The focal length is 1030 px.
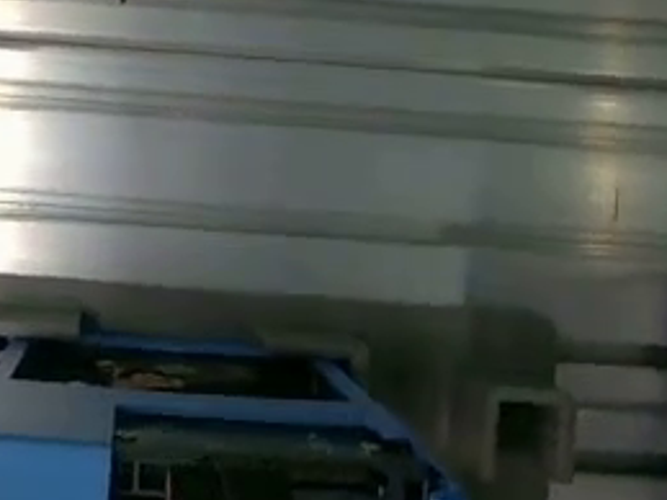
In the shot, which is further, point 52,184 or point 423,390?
point 423,390

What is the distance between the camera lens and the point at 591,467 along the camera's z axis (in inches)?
15.99

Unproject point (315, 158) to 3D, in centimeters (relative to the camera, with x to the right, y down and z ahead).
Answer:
(-0.7, -3.4, 37.5)

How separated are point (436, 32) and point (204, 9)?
86 millimetres

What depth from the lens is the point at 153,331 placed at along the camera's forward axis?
0.361 meters

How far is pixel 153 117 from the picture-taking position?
0.363m

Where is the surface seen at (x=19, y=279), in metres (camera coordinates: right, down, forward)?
(-0.111, 0.011, 0.355)

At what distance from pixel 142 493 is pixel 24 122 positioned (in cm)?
18.2

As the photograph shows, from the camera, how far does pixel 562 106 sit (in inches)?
15.40

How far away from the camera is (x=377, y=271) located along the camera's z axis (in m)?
0.382

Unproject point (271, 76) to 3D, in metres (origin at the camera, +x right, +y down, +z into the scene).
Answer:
(-0.023, -0.063, 0.370)

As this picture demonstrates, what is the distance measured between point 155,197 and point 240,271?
4.1cm

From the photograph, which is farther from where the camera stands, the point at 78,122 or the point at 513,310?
the point at 513,310

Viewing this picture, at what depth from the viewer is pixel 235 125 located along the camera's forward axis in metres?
0.368

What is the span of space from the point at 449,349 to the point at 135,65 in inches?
5.99

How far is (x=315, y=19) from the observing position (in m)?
0.371

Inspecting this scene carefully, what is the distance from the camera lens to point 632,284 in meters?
0.401

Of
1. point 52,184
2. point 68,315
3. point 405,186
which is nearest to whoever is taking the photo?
point 68,315

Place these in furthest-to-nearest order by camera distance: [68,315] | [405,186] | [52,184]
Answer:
[405,186] > [52,184] > [68,315]

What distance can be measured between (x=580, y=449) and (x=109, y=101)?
214 mm

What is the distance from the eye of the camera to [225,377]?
1.010ft

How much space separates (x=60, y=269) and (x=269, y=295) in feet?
0.247

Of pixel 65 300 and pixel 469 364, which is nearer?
pixel 65 300
